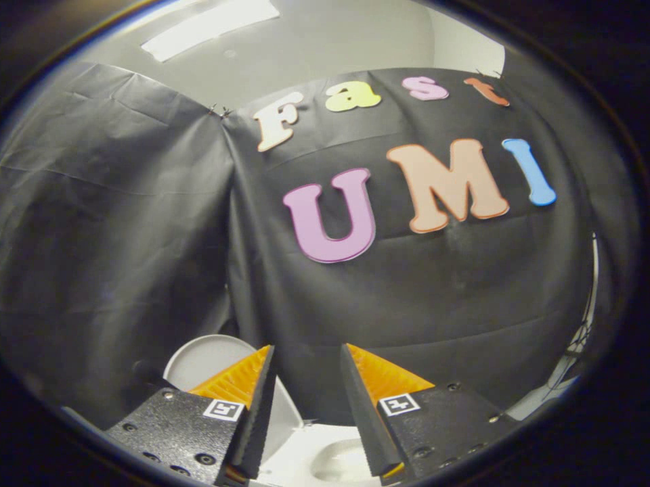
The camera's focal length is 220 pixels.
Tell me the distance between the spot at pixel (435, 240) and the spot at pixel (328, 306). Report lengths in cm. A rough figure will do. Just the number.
41
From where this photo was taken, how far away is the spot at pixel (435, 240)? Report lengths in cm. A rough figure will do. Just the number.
60
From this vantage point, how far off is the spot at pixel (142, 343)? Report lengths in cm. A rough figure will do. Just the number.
36
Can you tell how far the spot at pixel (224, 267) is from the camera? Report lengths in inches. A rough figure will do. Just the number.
29
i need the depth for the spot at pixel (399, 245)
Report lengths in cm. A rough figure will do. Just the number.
64
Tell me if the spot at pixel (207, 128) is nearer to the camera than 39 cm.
No
